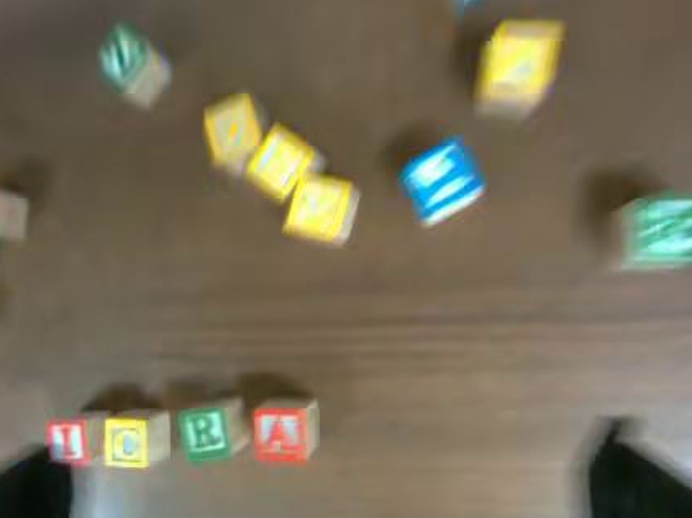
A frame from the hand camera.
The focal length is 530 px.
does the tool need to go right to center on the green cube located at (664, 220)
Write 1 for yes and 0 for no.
1
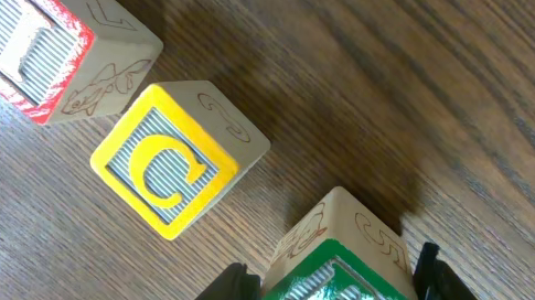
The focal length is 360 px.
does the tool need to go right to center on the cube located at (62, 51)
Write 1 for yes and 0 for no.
0
